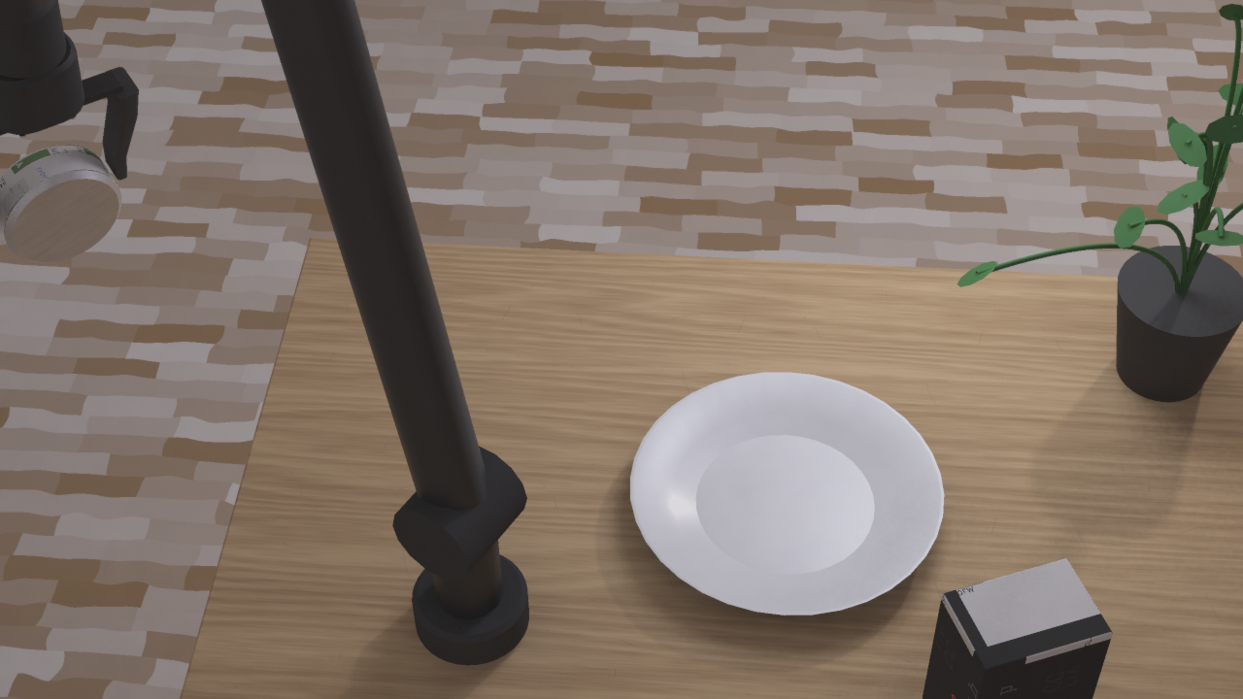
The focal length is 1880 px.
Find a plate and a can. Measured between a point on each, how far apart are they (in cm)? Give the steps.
Plate: at (787, 493), depth ≈ 143.1 cm
Can: at (56, 203), depth ≈ 128.3 cm
Difference across the image ≈ 55.1 cm
Depth difference = 143.1 - 128.3 = 14.8 cm
Total distance = sqrt(difference across the image^2 + depth difference^2) = sqrt(55.1^2 + 14.8^2) = 57.1 cm
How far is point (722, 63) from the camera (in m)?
2.86
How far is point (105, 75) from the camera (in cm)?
125.6
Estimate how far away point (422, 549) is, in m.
1.26
